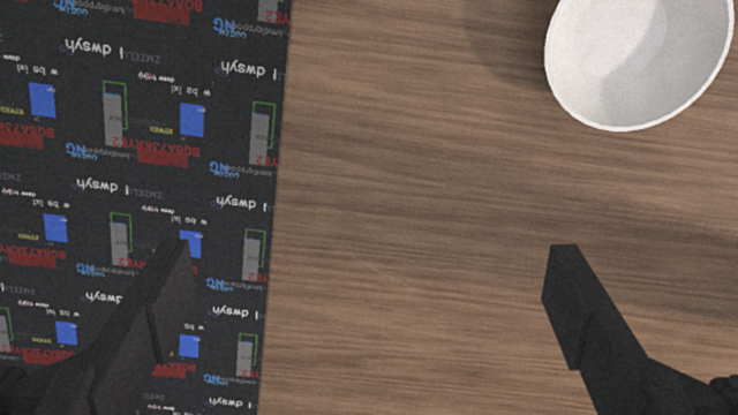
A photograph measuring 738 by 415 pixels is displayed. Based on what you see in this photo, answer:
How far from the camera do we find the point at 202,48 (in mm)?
1262

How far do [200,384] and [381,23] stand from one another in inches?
59.09

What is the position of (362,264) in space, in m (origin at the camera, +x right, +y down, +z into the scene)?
(-0.005, 0.047, 0.492)

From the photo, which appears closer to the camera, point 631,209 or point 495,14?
point 495,14

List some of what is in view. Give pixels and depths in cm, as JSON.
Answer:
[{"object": "bowl", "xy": [634, 58], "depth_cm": 41.3}]

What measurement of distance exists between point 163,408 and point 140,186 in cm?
70.6

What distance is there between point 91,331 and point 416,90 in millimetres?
1460

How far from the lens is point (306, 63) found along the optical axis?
417 mm

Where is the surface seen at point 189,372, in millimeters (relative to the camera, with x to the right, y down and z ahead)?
(-497, 458, 1665)

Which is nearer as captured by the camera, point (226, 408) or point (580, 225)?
point (580, 225)

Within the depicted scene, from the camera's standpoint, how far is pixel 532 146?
17.58 inches

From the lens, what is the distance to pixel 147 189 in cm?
140.9

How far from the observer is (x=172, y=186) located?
140.5 centimetres

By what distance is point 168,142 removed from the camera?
1356 millimetres

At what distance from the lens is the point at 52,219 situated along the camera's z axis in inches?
56.78

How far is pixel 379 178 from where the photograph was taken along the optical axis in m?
0.46

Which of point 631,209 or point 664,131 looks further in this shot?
point 631,209

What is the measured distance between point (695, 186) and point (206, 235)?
47.15 inches
